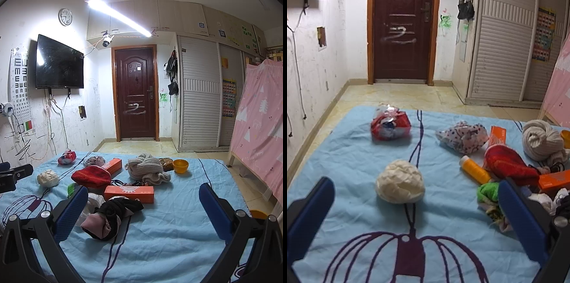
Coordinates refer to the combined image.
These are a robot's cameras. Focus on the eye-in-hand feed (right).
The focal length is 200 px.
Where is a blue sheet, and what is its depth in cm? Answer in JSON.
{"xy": [348, 155], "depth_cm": 27.0}
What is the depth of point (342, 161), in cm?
25.9
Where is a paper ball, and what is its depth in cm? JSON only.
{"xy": [400, 186], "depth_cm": 18.7}
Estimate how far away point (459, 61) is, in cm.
234.6
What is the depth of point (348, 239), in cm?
16.3
